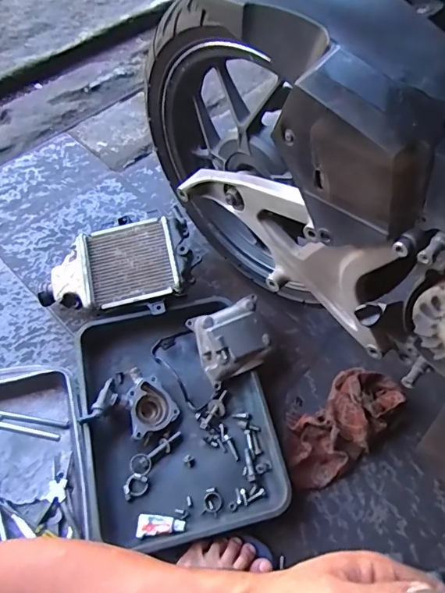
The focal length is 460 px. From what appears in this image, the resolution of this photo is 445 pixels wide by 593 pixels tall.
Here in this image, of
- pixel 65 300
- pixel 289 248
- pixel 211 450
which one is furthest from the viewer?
pixel 65 300

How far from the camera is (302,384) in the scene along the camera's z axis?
30.24 inches

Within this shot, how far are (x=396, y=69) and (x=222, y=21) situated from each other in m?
0.200

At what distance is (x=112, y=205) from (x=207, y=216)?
24.7 centimetres

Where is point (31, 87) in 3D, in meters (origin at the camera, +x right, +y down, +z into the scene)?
(-0.517, -0.565, 1.237)

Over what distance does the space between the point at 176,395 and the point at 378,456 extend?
13.05 inches

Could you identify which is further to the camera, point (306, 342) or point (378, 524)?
point (306, 342)

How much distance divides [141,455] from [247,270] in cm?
36.0

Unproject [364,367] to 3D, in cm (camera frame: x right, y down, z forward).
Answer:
(24.5, 12.4, 79.0)

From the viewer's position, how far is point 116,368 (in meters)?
0.767

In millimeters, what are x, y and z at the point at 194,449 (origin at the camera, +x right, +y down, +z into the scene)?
(-43, 236, 703)

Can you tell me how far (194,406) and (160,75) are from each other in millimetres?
502

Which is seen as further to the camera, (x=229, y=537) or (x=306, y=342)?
(x=306, y=342)

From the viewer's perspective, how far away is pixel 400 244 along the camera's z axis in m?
0.428

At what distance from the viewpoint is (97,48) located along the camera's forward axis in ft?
4.306

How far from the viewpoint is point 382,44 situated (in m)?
0.414

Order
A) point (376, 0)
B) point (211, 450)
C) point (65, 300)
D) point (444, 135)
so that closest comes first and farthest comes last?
point (444, 135) → point (376, 0) → point (211, 450) → point (65, 300)

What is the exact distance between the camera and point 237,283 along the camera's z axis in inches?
33.64

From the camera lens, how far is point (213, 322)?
28.56 inches

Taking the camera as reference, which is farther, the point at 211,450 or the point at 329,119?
the point at 211,450

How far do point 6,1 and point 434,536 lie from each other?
1.751 metres

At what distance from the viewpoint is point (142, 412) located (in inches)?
28.01

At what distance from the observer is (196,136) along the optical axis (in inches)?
29.18
